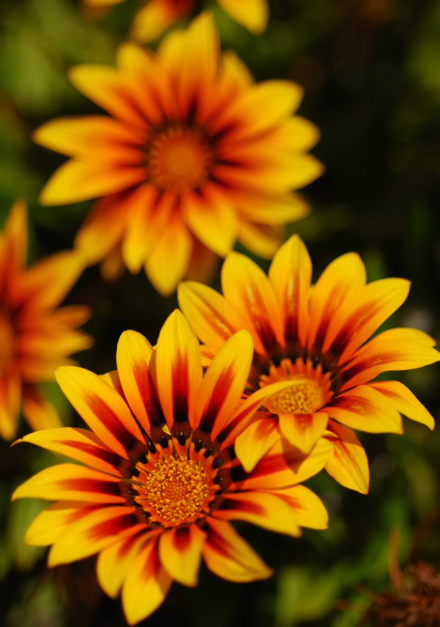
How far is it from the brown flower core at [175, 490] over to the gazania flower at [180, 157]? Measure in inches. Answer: 5.1 inches.
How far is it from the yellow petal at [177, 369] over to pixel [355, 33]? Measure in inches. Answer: 9.9 inches.
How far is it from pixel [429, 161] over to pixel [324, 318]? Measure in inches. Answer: 7.1 inches.
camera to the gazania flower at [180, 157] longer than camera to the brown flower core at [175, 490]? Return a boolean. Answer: True
